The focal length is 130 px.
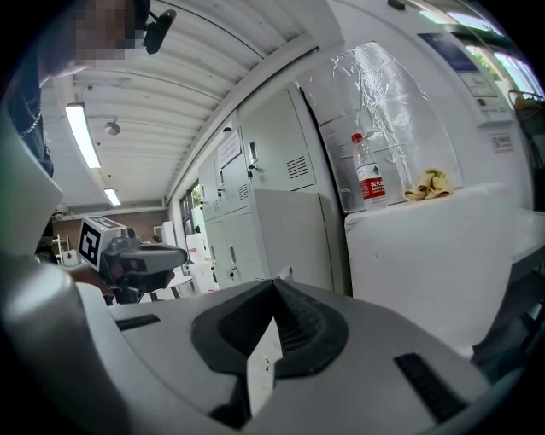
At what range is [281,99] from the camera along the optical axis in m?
0.412

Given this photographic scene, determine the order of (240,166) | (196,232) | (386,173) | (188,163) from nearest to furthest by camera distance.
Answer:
(386,173), (240,166), (188,163), (196,232)

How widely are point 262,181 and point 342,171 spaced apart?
302 millimetres

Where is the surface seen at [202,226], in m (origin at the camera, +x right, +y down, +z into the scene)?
(-1.674, 0.214, 2.851)

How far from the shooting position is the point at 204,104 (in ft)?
4.060

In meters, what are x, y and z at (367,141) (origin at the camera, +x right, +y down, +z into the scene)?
(0.305, -0.246, 0.321)

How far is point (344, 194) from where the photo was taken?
0.399 m

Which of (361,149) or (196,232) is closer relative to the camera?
(361,149)

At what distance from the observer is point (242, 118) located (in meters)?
1.230

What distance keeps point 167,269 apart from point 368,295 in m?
0.438

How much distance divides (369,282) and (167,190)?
16.367 feet

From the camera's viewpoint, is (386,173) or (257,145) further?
(257,145)

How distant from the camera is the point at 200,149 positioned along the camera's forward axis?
1857 mm

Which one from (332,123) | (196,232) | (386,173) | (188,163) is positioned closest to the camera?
(386,173)

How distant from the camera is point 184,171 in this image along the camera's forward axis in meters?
2.362

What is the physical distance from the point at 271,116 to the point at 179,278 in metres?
2.257

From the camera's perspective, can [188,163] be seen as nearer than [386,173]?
No

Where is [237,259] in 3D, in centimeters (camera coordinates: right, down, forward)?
(-19.7, 23.5, 68.7)

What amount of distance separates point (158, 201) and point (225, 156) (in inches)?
196.55

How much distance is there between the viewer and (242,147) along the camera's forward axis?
57.6 centimetres

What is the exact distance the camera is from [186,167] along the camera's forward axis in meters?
2.269

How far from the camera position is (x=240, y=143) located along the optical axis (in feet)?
1.919

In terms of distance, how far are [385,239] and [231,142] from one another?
0.768 m
